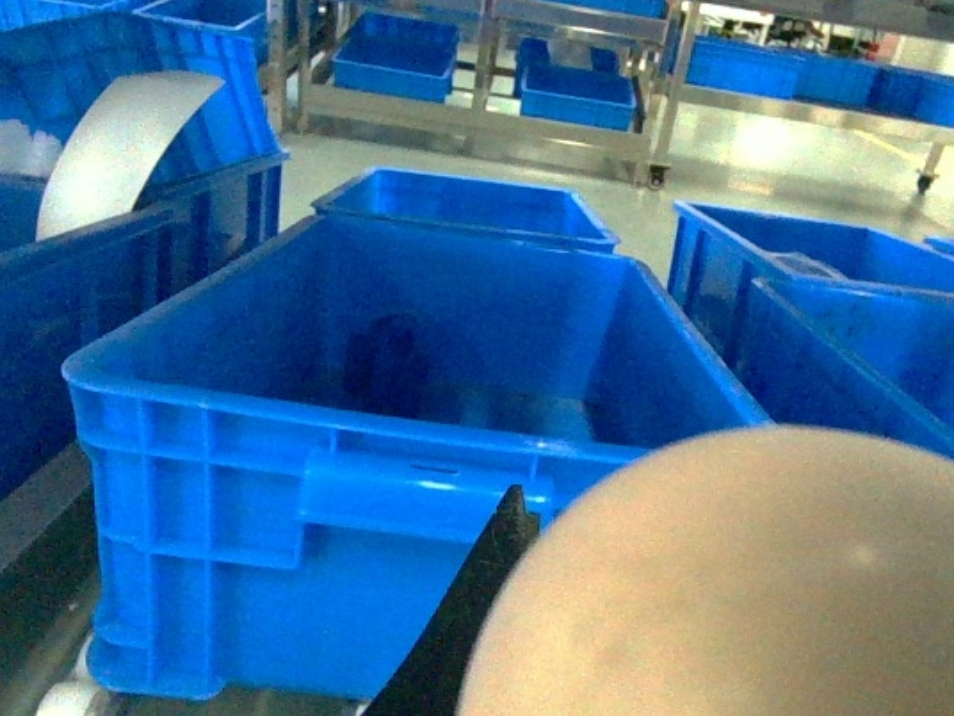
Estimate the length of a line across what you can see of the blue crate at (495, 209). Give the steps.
Real size ≈ 33.5 cm
Edge pixels: (339, 188), (603, 224)
Apparent size = √((603 - 339)² + (224 - 188)²) = 266 px
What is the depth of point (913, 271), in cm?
101.9
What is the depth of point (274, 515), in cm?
31.7
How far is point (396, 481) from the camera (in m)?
0.293
